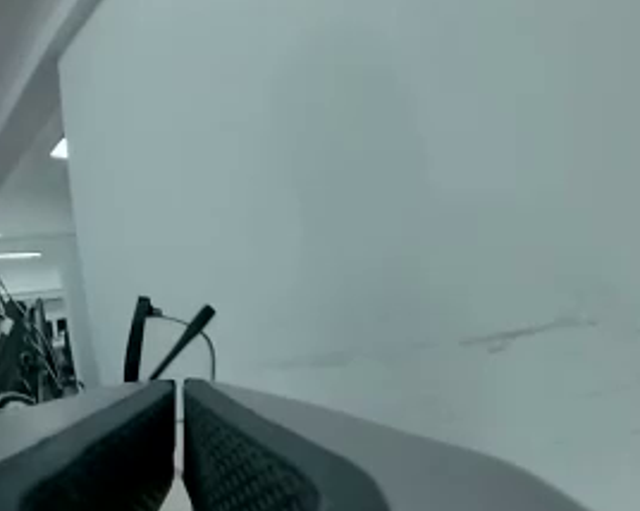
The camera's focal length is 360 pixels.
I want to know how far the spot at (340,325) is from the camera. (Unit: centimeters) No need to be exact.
Approx. 57cm

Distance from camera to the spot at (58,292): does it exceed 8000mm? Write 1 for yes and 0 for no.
0

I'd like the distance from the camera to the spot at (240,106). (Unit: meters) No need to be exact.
Approx. 0.62m

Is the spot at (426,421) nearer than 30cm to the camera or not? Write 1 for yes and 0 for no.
0

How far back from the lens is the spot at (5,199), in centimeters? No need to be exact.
Approx. 328cm

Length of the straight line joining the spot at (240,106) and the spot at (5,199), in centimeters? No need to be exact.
Approx. 455cm

